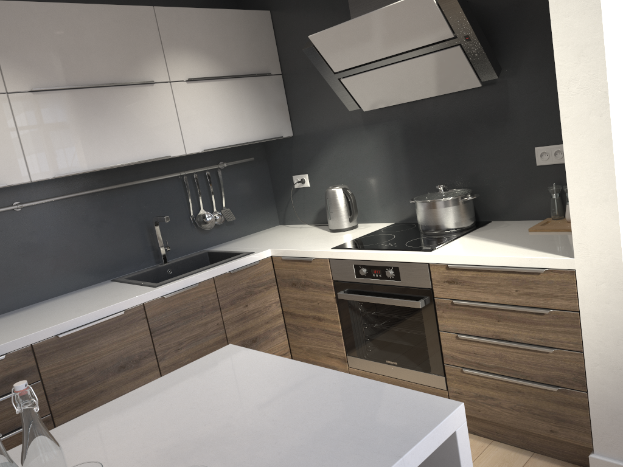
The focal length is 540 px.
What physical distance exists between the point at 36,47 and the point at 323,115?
1.59 metres

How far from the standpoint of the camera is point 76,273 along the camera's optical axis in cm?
290

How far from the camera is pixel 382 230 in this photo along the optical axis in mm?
2962

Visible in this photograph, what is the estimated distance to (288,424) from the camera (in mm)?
1115

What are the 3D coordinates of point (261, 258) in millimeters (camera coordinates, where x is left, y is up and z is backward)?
(277, -138, -3011)

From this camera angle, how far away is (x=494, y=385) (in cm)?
222

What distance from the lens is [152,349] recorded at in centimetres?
255

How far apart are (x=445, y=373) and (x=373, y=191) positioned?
3.92 feet

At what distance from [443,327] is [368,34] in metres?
1.38

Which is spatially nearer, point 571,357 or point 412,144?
point 571,357

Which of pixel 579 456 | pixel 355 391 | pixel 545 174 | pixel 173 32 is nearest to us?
pixel 355 391

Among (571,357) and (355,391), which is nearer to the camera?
(355,391)

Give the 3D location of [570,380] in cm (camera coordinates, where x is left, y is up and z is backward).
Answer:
(-95, -54, -198)

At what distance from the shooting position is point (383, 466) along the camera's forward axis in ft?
3.03

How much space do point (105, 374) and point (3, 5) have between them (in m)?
1.69

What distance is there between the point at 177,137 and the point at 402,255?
55.9 inches

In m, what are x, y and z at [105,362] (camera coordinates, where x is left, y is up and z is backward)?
(0.92, -0.57, -2.40)

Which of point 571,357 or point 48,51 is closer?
point 571,357

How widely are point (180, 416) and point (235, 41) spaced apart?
2.54 metres

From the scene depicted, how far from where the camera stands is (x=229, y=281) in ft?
9.38

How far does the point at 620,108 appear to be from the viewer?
174 cm

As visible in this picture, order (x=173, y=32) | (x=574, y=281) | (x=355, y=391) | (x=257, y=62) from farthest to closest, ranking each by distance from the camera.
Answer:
1. (x=257, y=62)
2. (x=173, y=32)
3. (x=574, y=281)
4. (x=355, y=391)

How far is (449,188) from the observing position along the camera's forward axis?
9.28 ft
